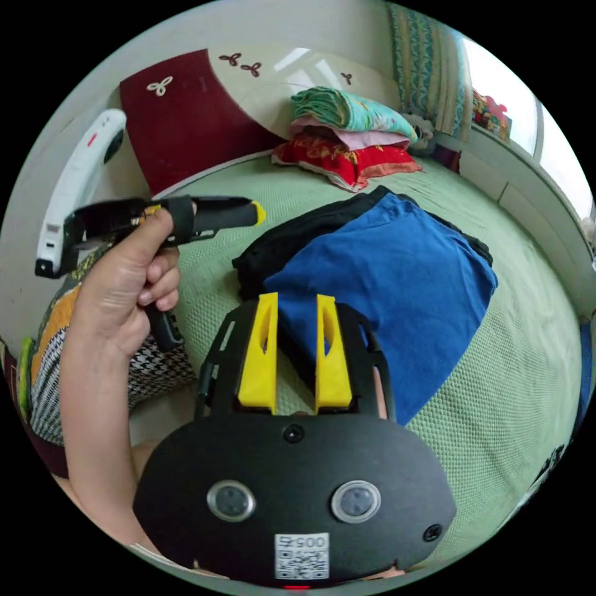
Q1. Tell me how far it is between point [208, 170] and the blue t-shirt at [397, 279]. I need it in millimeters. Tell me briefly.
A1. Point [208, 170] and the blue t-shirt at [397, 279] are 759 mm apart.

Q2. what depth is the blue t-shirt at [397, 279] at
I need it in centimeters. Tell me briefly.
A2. The blue t-shirt at [397, 279] has a depth from the camera of 19.2 cm.

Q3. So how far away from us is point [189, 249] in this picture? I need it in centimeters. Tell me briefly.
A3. Point [189, 249] appears at a camera distance of 32.4 cm.

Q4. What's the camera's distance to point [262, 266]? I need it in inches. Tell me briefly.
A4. The camera sees point [262, 266] at a depth of 9.4 in.

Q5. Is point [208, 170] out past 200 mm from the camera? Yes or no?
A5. Yes

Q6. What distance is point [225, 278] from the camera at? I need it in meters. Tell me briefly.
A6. The z-distance from the camera to point [225, 278] is 0.284 m.

